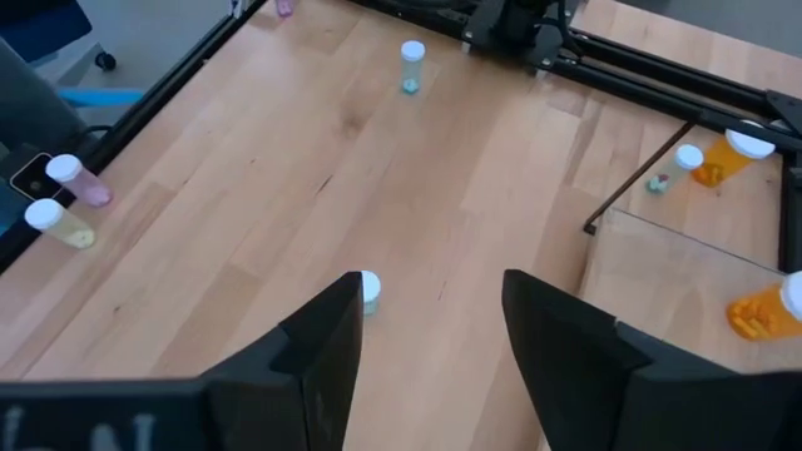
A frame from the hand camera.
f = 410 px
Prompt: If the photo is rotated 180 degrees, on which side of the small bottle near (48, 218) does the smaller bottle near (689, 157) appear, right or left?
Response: left

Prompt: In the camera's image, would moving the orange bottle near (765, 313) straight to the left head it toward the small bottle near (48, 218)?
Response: yes

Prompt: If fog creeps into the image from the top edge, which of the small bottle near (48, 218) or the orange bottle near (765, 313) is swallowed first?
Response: the small bottle

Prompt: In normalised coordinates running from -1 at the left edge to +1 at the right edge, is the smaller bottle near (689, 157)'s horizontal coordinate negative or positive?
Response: positive

